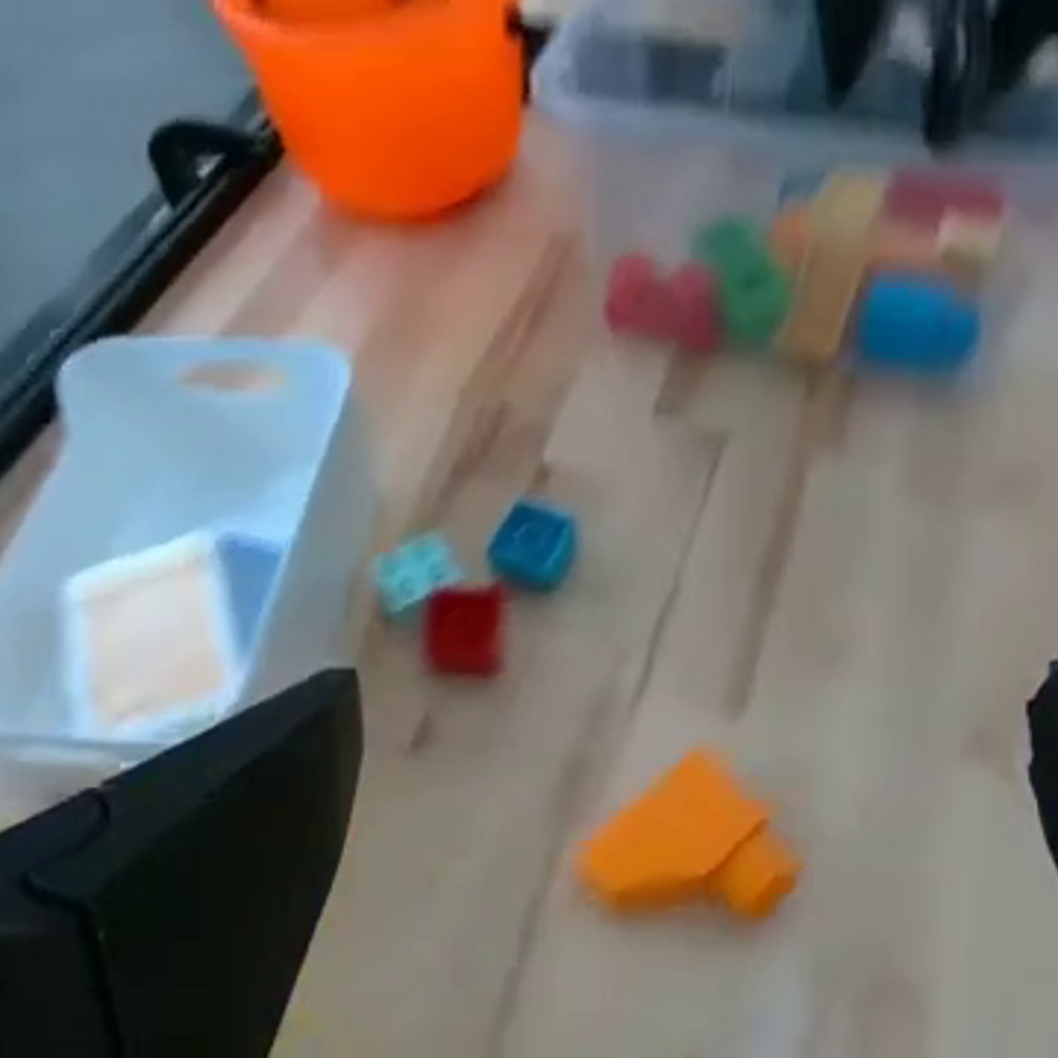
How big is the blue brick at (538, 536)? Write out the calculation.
Actual size ≈ 4.1 cm
Edges: (515, 584), (554, 505)
Size in the image = √((554 - 515)² + (584 - 505)²) = 88 px
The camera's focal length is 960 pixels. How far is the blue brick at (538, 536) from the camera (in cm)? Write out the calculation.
Depth = focal length × actual size / size in the image = 960 × 4.1 / 88 = 44.7 cm
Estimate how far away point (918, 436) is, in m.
0.484
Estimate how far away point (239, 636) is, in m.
0.397
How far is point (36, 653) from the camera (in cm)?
40.2
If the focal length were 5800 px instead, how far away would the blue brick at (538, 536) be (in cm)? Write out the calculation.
Depth = focal length × actual size / size in the image = 5800 × 4.1 / 88 = 270.2 cm
